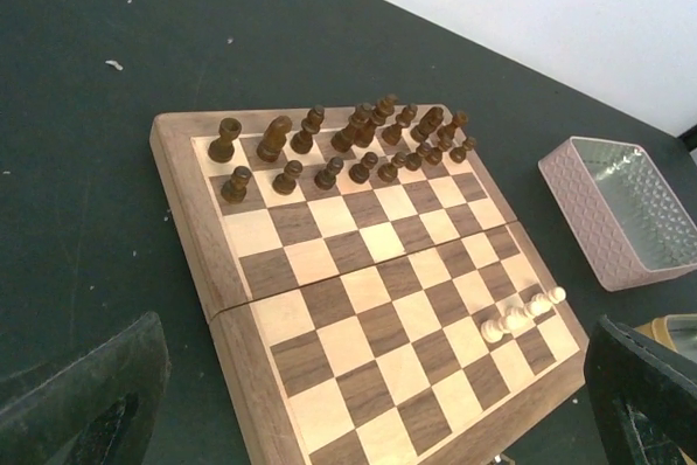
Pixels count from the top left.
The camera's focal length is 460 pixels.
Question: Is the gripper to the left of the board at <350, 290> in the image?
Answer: no

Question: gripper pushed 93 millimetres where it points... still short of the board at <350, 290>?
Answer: yes

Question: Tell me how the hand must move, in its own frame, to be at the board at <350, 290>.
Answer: left by 19 millimetres; down by 121 millimetres; forward by 173 millimetres

